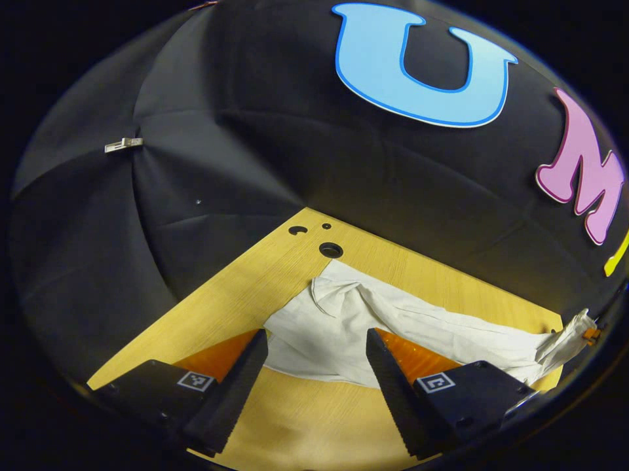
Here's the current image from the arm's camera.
Operator: Measure point x=358, y=369 to point x=213, y=120, straight line. Measure in inches. Answer in JSON.
Robot: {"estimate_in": 25.9}
Operator: Can you tell me whether point x=187, y=314 or point x=247, y=108 is closer to the camera? Answer in JSON.
Robot: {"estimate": "point x=187, y=314"}
Operator: what depth is point x=213, y=120 at
Measure in inches. Answer in JSON.
Robot: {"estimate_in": 16.3}
Operator: What distance is point x=454, y=115 from the camera at in inches? Answer in JSON.
Robot: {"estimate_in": 8.7}
Operator: Estimate how far from the lens point x=358, y=369 is. Measure in inches. Answer in JSON.
Robot: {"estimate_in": 9.0}
Operator: How far away from the viewer does point x=240, y=152 sit in inches? Answer in JSON.
Robot: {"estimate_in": 18.9}
Operator: What distance separates point x=191, y=334 from the camera in inches? Answer in JSON.
Robot: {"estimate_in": 9.1}
